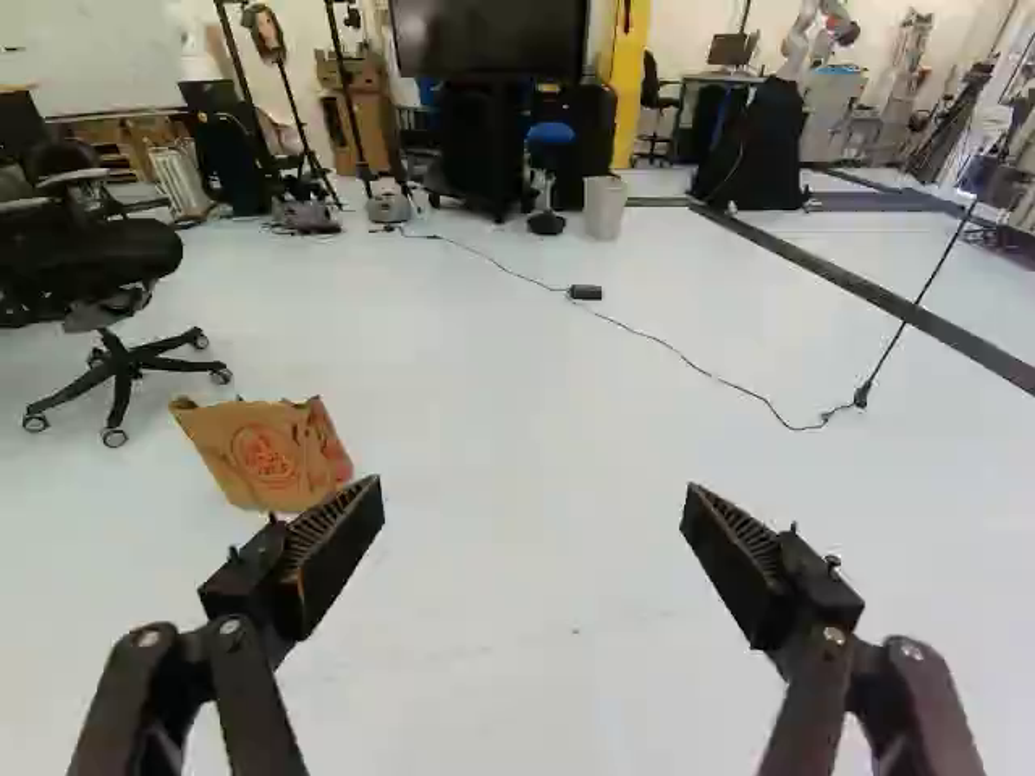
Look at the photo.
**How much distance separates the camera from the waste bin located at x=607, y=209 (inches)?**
About 108 in

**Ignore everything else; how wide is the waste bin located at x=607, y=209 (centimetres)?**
About 29 cm

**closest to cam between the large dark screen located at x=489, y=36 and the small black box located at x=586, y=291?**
The small black box

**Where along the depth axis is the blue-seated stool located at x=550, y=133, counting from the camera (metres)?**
About 2.38 m

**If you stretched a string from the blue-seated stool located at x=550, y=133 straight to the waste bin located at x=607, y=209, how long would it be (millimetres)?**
About 631 mm

